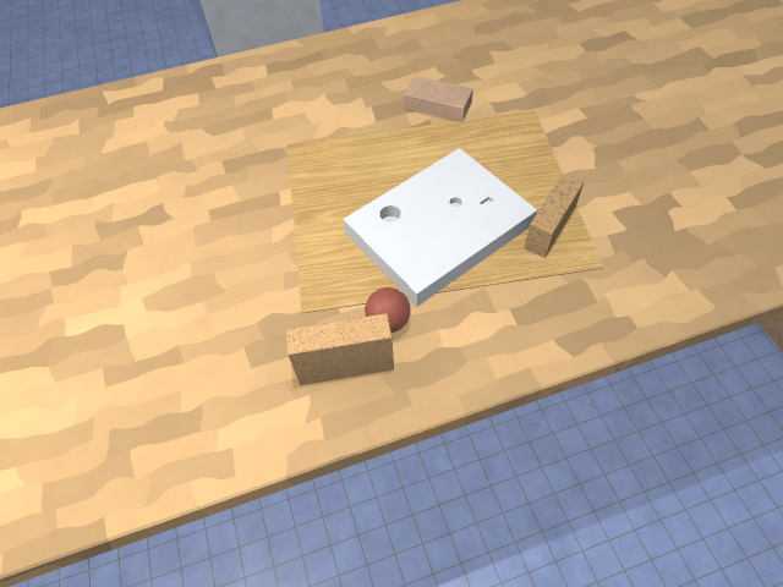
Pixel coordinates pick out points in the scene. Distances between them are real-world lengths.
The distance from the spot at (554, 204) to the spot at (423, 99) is 227 millimetres.
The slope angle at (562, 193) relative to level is 0°.
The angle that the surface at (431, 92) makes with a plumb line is 90°.
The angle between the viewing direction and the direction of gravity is 33°.
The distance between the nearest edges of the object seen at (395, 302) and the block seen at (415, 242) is 10 millimetres.
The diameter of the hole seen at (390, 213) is 22 millimetres.
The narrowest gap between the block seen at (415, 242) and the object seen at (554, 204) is 5 millimetres.
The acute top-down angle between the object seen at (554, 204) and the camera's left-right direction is 58°.
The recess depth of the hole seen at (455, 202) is 8 millimetres.
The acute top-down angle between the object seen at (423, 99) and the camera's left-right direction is 21°.
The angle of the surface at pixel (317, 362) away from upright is 0°.
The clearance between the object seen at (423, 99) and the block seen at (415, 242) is 68 millimetres.
